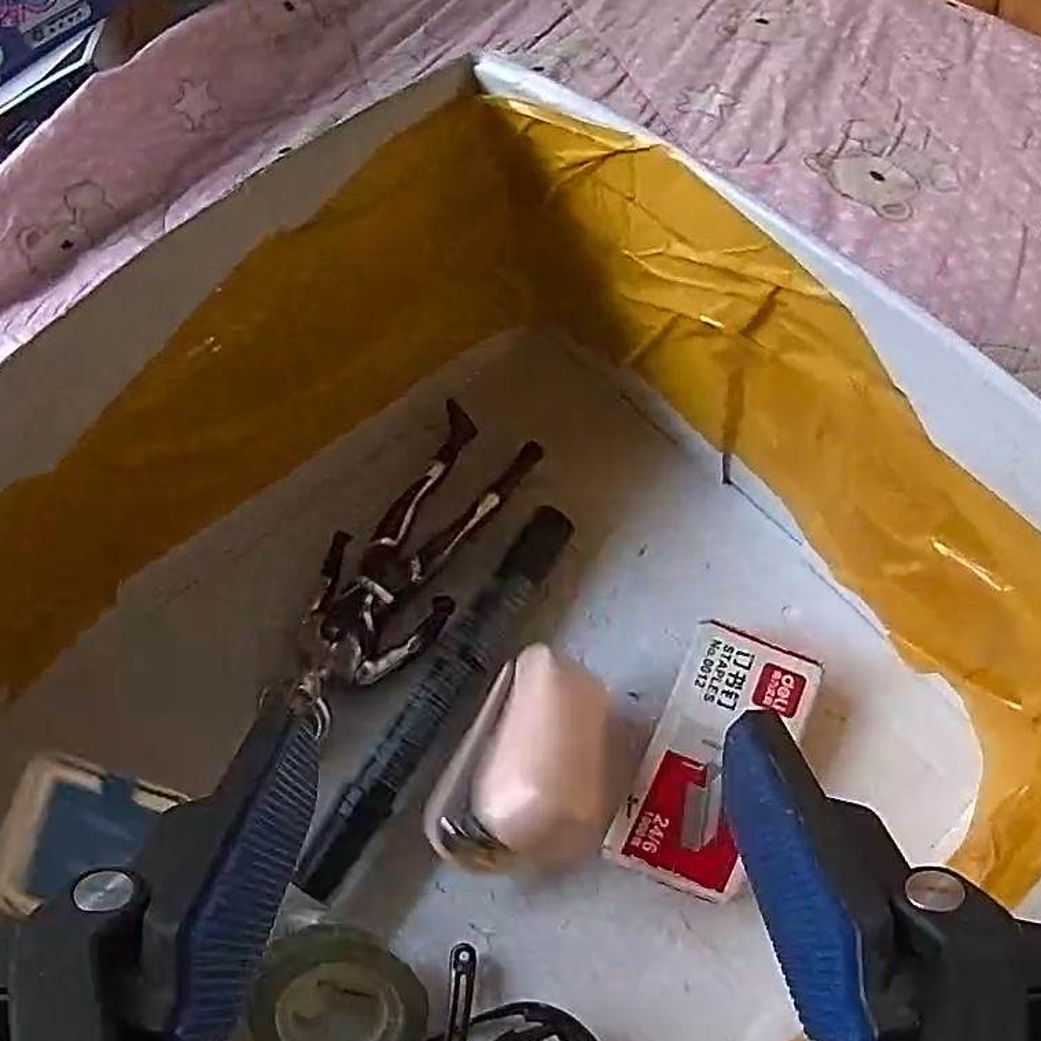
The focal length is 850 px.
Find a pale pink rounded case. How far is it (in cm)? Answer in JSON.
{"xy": [532, 778], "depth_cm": 20.3}
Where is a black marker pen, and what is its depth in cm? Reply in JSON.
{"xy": [458, 675], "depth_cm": 24.0}
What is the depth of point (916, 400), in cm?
15.7
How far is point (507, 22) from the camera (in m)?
0.42
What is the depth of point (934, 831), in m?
0.20
